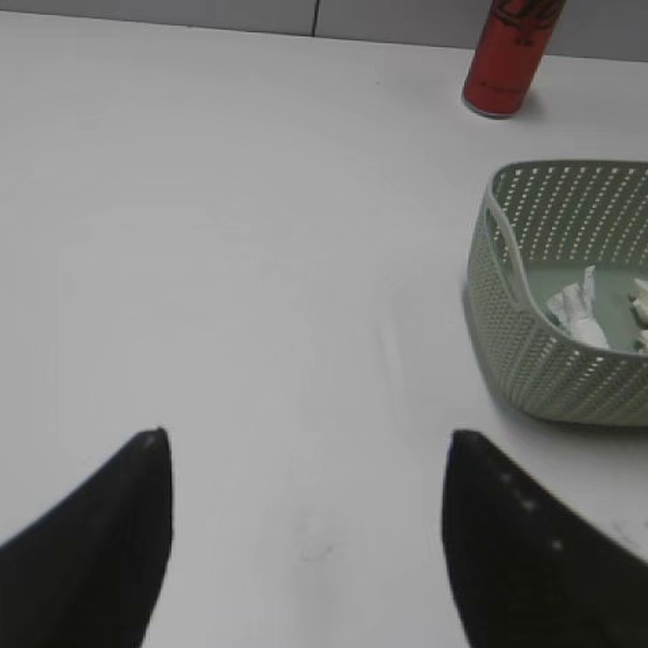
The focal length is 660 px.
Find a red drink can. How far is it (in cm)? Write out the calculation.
Location: (516, 34)
Edges: (480, 39), (537, 63)
Apparent size = √((537 - 480)² + (63 - 39)²) = 62 px
Physical size ≈ 5.0 cm
Depth = focal length · physical size / apparent size = 660 · 5.0 / 62 = 53.2 cm
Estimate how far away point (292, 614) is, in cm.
31.8
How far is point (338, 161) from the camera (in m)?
0.530
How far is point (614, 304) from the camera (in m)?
0.452
